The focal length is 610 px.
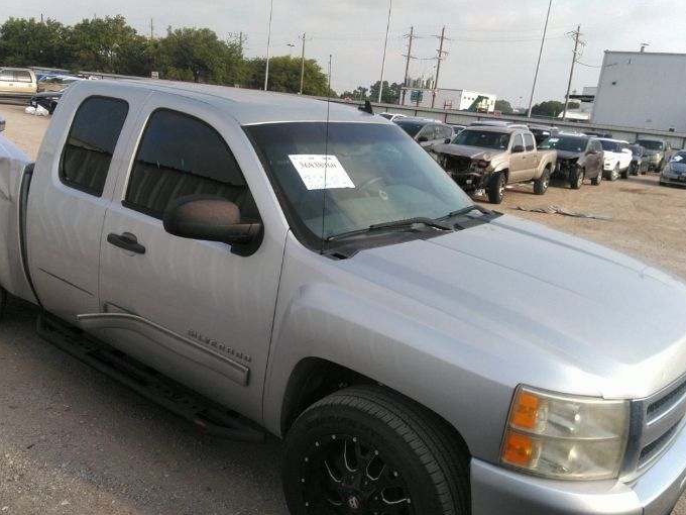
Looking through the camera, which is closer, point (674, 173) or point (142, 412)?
point (142, 412)

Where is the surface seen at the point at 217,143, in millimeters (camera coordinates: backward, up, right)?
(-2883, 538, -597)

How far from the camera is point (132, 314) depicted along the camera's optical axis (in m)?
3.08

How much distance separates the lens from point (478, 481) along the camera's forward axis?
1981 mm

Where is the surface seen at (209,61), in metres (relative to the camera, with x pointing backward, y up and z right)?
(-61.96, 19.96, -13.62)

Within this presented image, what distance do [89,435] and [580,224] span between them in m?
11.5

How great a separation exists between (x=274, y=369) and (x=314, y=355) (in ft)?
0.84

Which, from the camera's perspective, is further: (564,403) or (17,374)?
(17,374)

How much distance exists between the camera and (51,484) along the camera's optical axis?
2830 mm

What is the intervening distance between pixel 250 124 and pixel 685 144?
166ft

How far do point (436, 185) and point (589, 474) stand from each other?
75.3 inches

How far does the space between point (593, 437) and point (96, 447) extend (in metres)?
2.45

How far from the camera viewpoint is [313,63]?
72.2 m

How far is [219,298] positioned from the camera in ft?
8.78

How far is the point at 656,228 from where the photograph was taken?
1305cm

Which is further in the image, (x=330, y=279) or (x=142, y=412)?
(x=142, y=412)

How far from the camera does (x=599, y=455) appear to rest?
1.96 m

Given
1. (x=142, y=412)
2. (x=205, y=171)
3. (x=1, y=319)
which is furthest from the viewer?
(x=1, y=319)

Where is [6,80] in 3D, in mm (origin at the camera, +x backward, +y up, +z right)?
(-31469, 9230, -17549)

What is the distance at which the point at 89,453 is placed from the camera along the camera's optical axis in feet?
10.1

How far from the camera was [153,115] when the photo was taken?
3.16m

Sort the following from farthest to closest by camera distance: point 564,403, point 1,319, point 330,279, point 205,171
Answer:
point 1,319, point 205,171, point 330,279, point 564,403

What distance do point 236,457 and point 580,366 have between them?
1.98m
